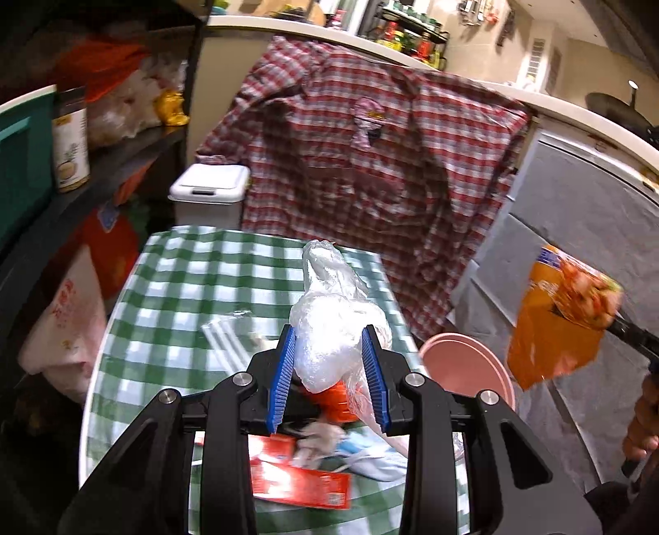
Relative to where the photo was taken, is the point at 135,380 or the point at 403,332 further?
the point at 403,332

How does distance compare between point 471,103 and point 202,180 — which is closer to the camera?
point 471,103

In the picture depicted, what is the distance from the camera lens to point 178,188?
1.707 ft

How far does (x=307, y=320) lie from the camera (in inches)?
5.42

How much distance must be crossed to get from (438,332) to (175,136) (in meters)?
0.93

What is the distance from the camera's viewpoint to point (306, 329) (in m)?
0.14

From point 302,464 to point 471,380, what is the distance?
1.511 ft

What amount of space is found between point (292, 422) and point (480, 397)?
217mm

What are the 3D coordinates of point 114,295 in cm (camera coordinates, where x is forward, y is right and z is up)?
(42.0, -49.0, -6.2)

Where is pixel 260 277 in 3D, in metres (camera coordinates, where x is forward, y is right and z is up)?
(0.414, -0.116, -0.016)

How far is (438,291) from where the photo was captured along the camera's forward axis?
697mm

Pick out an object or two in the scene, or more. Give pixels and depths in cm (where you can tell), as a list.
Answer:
- green checked table (198,288): 35.4 cm
- white lidded bin (210,185): 56.1 cm
- red plaid shirt (363,165): 66.9 cm
- crumpled clear plastic bag (330,325)
- wrapper (560,325)

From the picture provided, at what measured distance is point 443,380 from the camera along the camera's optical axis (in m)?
0.54

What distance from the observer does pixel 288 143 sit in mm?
688

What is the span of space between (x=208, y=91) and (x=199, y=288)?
60.6 centimetres

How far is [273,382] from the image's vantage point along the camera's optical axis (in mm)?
76

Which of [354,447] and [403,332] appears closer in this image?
[354,447]

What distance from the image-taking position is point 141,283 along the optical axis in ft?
1.05
